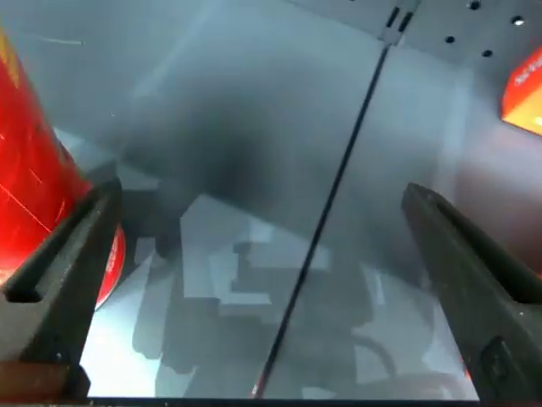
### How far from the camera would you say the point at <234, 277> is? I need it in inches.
approx. 7.4 in

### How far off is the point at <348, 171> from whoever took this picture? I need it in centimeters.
approx. 21.8 cm

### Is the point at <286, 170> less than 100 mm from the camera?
nope

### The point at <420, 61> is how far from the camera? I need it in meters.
approx. 0.257 m

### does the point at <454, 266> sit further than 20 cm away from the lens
nope

